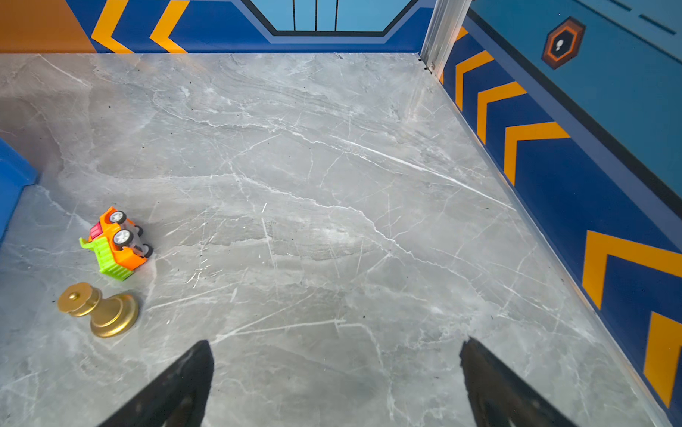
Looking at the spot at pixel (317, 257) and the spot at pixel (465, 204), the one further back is the spot at pixel (465, 204).
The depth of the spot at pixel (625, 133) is 24.4 cm.
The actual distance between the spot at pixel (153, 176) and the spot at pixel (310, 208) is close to 16.9 cm.
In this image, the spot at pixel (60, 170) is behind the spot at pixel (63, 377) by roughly 8.5 cm.
